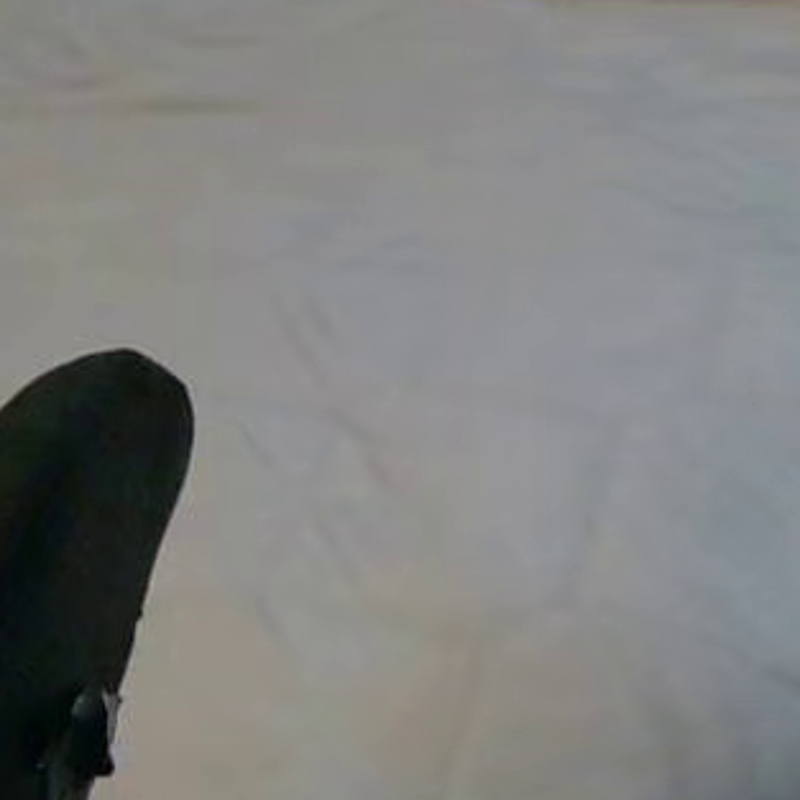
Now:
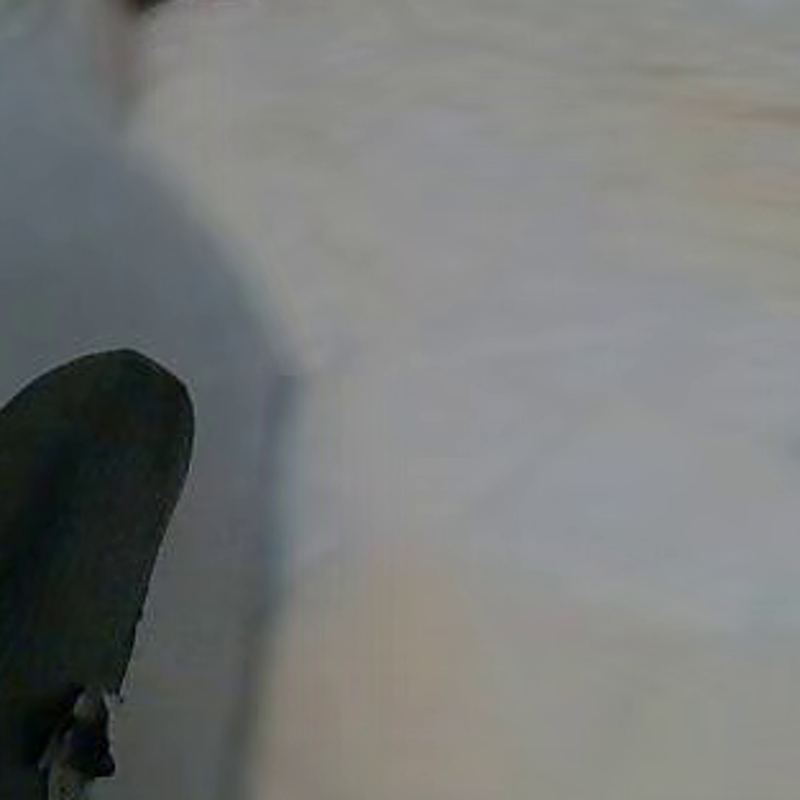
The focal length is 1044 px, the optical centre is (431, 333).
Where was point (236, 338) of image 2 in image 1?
out of view
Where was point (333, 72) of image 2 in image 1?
out of view
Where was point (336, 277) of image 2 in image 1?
out of view
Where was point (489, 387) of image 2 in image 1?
out of view
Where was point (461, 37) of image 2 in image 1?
out of view
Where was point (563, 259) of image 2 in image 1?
out of view
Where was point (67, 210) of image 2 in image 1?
out of view
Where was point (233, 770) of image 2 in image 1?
out of view
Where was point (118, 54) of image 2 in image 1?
out of view
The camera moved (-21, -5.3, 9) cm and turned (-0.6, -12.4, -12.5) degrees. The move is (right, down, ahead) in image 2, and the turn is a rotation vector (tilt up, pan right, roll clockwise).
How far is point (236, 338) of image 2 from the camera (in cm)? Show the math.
Match in image 1: out of view, so can't triangulate
Estimated depth ≈ 40.0 cm
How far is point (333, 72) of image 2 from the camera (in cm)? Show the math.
Match in image 1: out of view, so can't triangulate
Estimated depth ≈ 84.6 cm
